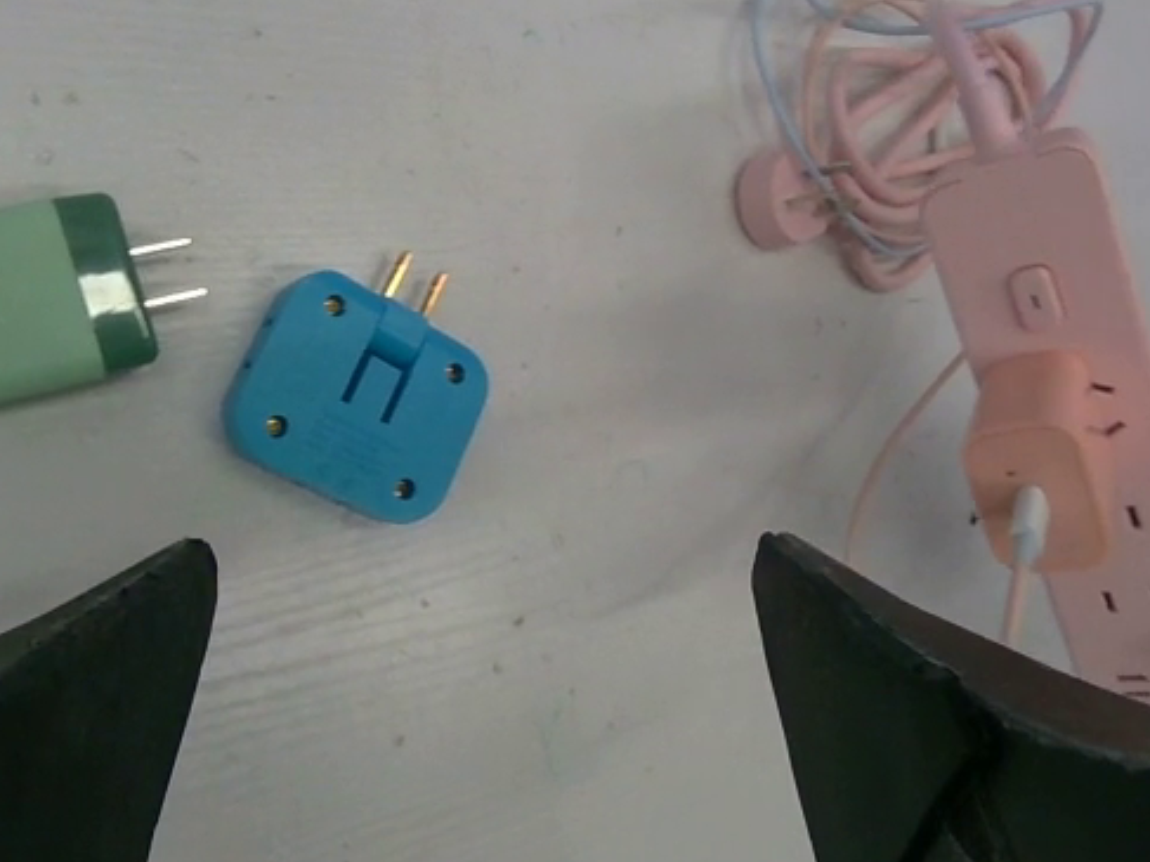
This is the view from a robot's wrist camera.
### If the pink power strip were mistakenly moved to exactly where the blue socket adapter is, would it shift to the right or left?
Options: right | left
left

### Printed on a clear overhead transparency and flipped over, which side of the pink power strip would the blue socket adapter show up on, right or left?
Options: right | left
right

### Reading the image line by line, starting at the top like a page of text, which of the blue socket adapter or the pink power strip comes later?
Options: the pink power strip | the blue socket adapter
the blue socket adapter

